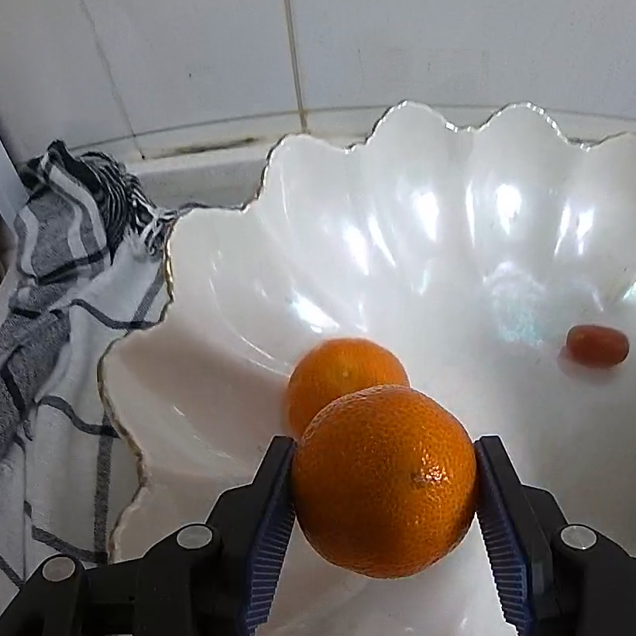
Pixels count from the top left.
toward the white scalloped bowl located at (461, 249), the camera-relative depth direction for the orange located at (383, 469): farther
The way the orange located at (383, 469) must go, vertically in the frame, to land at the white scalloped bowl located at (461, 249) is up.
